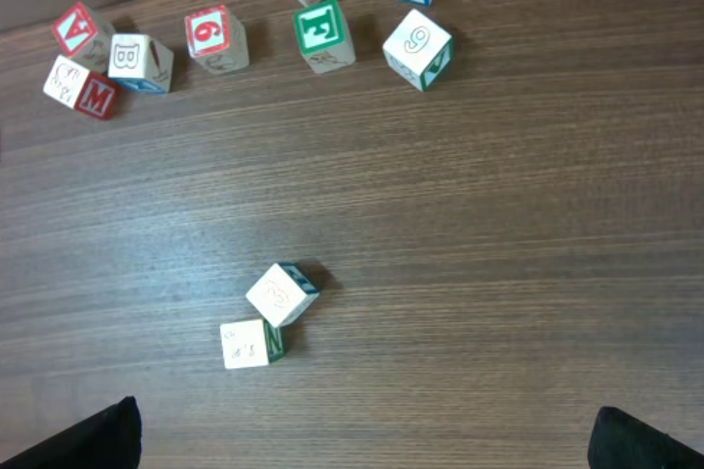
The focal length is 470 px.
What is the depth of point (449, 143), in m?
0.305
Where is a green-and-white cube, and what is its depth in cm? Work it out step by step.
Position in the image: (320, 23)
Endpoints: (298, 45), (348, 29)
Span in pixels = √((348 − 298)² + (45 − 29)²) = 52 px
Actual span ≈ 3.4 cm
Depth = focal length × actual span / span in pixels = 470 × 3.4 / 52 = 30.7 cm
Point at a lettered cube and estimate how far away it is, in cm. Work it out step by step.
Position in the image: (218, 43)
Endpoints: (189, 47), (245, 34)
Span in pixels = √((245 − 189)² + (47 − 34)²) = 57 px
Actual span ≈ 3.8 cm
Depth = focal length × actual span / span in pixels = 470 × 3.8 / 57 = 31.3 cm
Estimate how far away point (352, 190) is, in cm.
31.7
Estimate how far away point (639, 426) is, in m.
0.082
